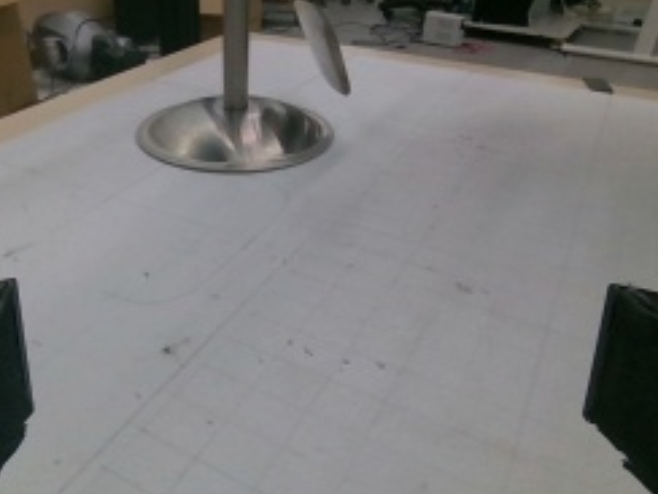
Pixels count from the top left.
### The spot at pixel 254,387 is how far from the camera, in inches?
9.3

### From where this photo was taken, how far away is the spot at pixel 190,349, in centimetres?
25.0

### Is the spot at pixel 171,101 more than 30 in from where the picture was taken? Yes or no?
no

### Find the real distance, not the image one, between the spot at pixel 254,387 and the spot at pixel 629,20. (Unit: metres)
3.870

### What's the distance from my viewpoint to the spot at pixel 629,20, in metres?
3.490

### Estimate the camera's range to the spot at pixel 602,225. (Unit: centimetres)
38.7

